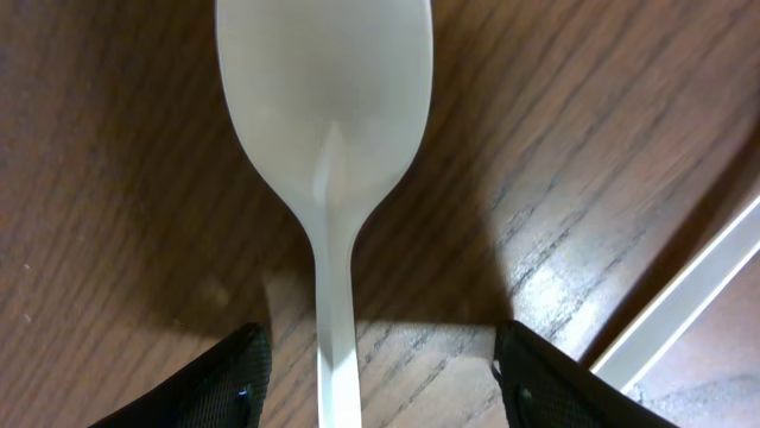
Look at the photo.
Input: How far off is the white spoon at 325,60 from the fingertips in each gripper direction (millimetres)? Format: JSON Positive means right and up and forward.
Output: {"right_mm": -9, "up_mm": 67, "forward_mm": 6}
